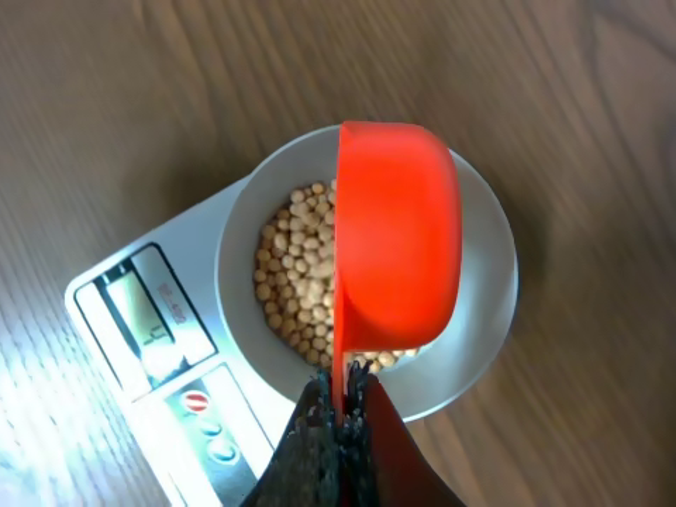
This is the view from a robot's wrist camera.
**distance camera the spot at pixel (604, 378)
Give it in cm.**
26 cm.

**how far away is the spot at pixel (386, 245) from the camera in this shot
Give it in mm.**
90 mm.

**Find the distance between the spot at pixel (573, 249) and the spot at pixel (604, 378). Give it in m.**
0.08 m.

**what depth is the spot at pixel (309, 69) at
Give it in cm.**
27 cm.

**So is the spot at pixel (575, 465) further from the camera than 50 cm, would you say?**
No.

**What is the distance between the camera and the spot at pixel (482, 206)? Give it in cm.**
19 cm.

